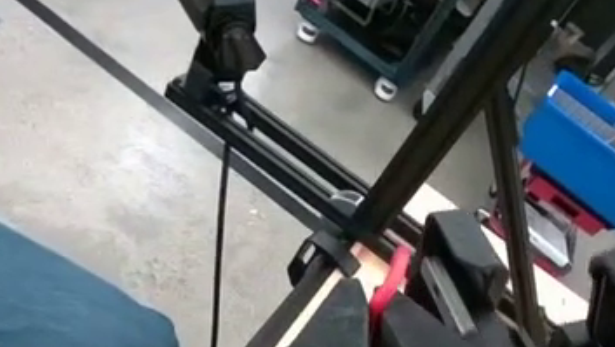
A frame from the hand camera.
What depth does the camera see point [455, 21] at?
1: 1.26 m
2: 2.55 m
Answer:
2
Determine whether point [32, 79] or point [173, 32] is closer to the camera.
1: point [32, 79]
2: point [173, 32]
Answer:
1
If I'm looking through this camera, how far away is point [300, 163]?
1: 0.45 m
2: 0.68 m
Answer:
2
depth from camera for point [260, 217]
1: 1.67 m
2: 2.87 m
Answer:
1
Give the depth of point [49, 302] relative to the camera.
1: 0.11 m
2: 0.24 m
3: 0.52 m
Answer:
3
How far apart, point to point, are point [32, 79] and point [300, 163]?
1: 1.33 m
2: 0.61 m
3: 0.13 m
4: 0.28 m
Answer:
1
